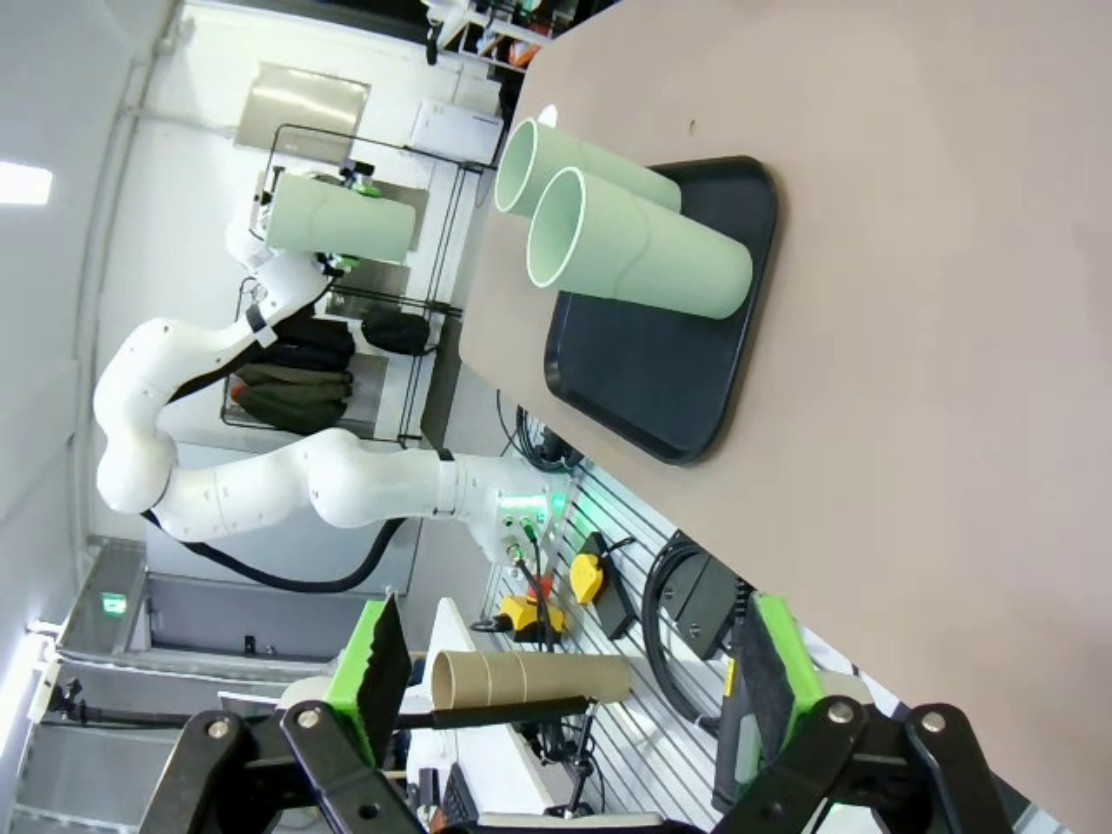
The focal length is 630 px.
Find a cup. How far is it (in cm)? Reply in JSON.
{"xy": [603, 242], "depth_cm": 39.7}
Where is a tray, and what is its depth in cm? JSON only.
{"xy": [650, 372], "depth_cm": 57.7}
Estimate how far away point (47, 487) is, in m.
3.111
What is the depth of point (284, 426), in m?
3.940
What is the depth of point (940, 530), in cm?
30.3
